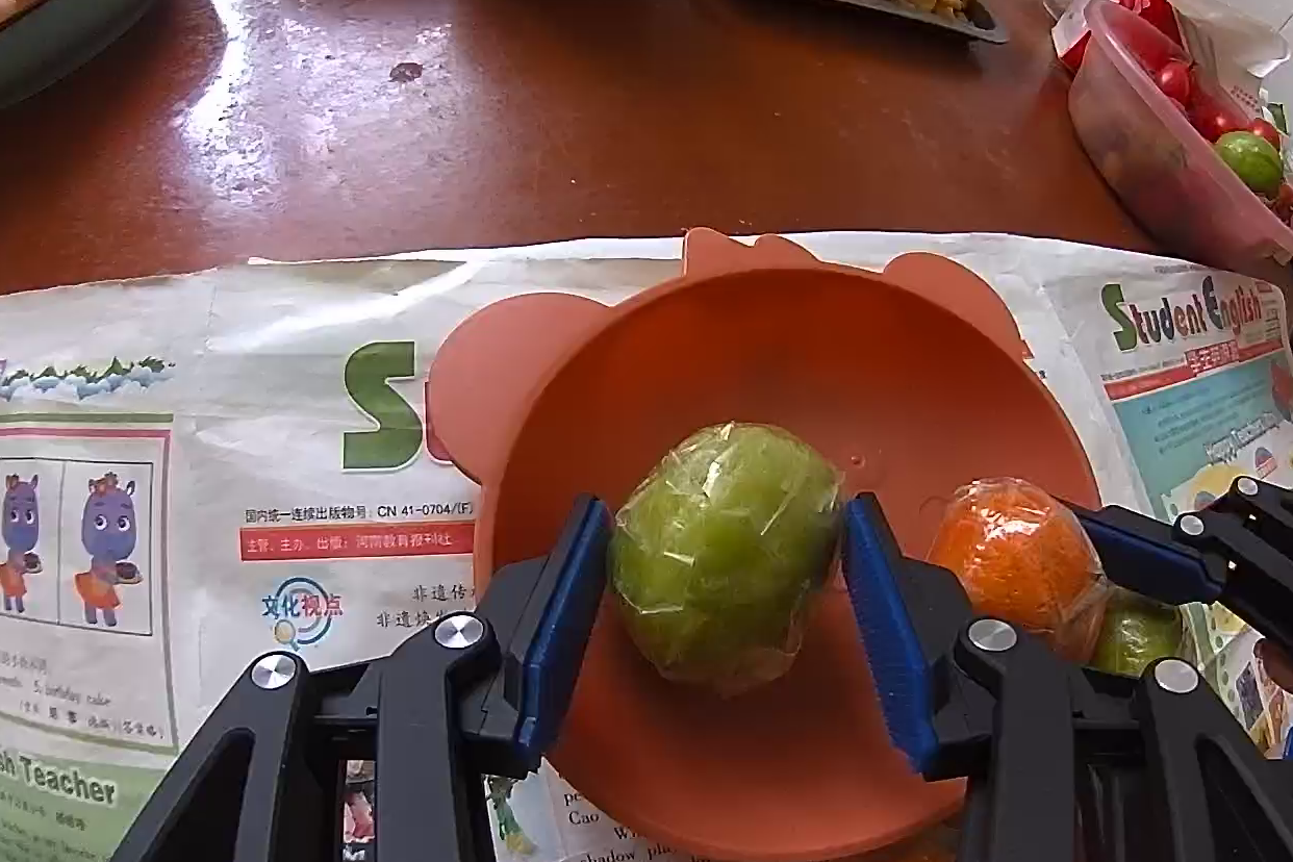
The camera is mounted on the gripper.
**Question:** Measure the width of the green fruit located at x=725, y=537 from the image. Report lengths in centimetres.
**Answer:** around 3.7 cm

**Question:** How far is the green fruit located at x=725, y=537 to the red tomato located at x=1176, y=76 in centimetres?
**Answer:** around 43.6 cm

